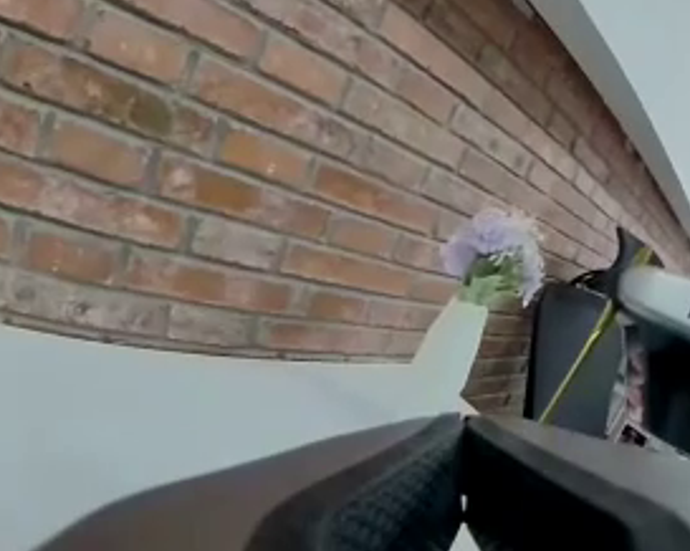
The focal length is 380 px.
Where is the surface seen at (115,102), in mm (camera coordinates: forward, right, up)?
(381, -256, 174)

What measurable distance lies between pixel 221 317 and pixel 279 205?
0.171 meters

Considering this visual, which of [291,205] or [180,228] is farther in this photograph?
[291,205]

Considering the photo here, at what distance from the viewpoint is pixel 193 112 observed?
0.419 metres

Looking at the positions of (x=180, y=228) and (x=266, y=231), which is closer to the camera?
(x=180, y=228)

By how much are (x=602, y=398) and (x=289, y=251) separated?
97.3 cm

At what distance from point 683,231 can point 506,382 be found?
133.7cm

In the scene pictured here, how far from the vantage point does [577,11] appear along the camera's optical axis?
1.385ft

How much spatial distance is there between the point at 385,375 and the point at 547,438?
23.64 inches

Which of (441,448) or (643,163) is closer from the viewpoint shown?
(441,448)

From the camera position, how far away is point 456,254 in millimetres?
436

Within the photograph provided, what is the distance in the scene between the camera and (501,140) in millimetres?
631

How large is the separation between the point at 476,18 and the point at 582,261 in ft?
2.523

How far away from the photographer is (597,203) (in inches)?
34.47

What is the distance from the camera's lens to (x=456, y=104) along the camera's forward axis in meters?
0.557

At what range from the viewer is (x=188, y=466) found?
381 mm

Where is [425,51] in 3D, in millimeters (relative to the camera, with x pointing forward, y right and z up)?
(495, 104, 328)

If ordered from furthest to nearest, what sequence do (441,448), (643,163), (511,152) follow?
(643,163) > (511,152) > (441,448)

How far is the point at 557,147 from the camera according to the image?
707 millimetres

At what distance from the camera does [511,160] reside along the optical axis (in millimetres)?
664

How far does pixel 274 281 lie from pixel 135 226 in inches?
7.60

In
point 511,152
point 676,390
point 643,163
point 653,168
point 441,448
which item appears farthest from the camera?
point 643,163

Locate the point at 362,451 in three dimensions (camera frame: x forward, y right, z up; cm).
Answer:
(9.3, 0.3, -4.4)
